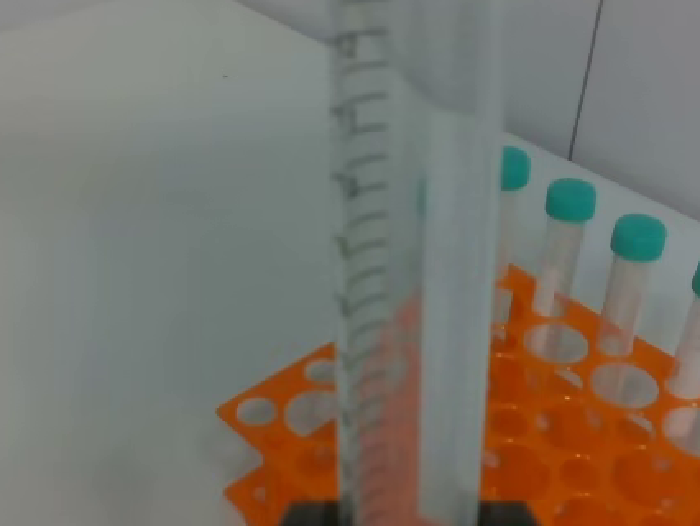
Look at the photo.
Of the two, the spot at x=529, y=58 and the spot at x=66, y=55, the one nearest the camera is the spot at x=529, y=58.
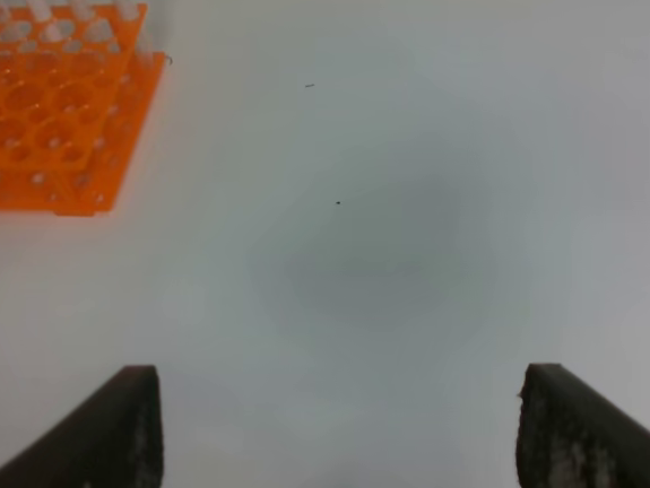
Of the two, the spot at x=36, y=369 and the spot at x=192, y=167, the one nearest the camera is the spot at x=36, y=369.
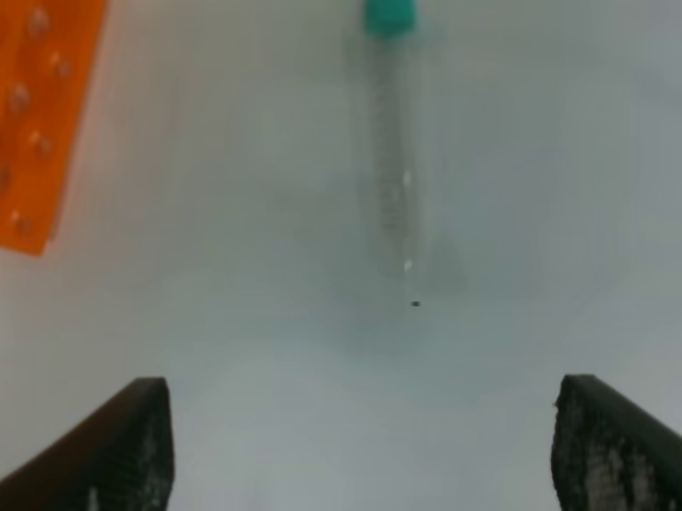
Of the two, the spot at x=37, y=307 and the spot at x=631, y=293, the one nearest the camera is the spot at x=631, y=293.
